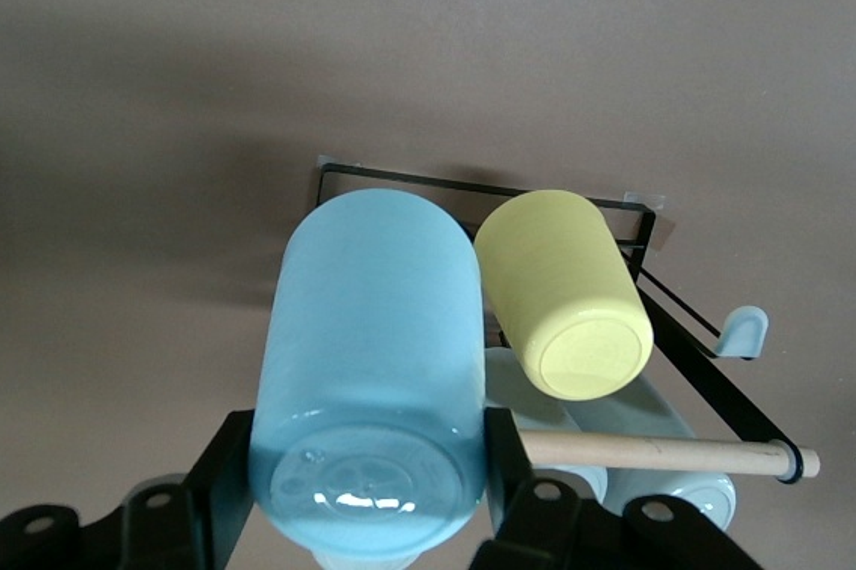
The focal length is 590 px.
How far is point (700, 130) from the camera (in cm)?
39.6
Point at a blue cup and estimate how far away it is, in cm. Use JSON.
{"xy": [369, 374], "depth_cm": 12.8}
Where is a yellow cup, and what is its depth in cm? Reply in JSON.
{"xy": [567, 293], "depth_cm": 23.9}
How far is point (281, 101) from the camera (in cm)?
35.3
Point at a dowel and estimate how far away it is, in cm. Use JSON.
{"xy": [660, 451], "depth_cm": 24.8}
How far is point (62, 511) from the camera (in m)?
0.108
